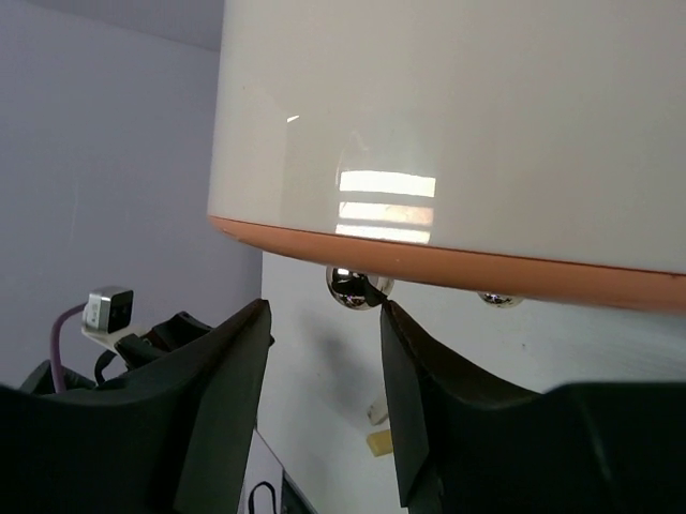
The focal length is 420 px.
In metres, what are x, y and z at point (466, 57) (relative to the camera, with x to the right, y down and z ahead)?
(0.020, -0.033, 0.067)

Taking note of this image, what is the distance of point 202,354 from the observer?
93 millimetres

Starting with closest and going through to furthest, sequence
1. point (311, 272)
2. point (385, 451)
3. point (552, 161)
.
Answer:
point (552, 161) < point (385, 451) < point (311, 272)

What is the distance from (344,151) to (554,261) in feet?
0.14

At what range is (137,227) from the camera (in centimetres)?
74.7

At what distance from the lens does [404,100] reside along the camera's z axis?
0.237ft

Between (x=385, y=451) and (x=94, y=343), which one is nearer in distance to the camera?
(x=385, y=451)

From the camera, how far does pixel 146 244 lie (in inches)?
29.81

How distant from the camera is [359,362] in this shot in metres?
0.52

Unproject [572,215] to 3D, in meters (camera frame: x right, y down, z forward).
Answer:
(0.034, -0.007, 0.062)

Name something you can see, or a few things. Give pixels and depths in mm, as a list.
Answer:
- orange drawer [450,270]: 71 mm
- small knob [347,287]: 139 mm

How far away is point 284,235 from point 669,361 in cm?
25.9

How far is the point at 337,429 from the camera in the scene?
22.61 inches

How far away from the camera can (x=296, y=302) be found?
27.00 inches

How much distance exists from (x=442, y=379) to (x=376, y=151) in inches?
1.74

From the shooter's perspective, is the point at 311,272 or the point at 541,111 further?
the point at 311,272

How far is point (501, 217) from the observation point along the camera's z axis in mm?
65
